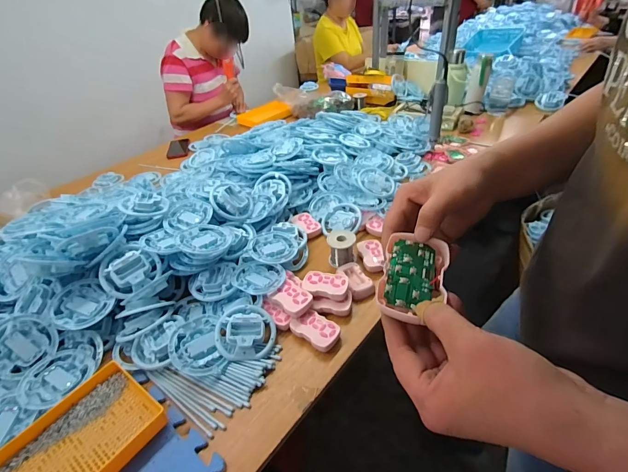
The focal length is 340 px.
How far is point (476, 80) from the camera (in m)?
1.310
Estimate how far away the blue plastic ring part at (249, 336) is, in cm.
59.8
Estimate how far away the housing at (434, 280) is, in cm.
29.2
